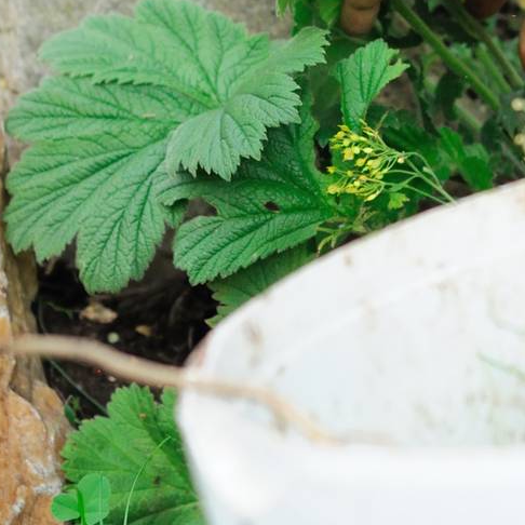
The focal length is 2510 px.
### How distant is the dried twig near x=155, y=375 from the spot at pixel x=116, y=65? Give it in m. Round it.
0.30 metres

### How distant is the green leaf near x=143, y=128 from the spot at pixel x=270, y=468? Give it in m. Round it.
0.33 metres

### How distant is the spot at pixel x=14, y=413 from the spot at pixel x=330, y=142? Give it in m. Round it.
0.17 metres

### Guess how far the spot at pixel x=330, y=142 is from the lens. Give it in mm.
1021 millimetres

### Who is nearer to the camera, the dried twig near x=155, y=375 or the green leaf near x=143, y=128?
The dried twig

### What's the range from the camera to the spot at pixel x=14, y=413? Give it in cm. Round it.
100 centimetres

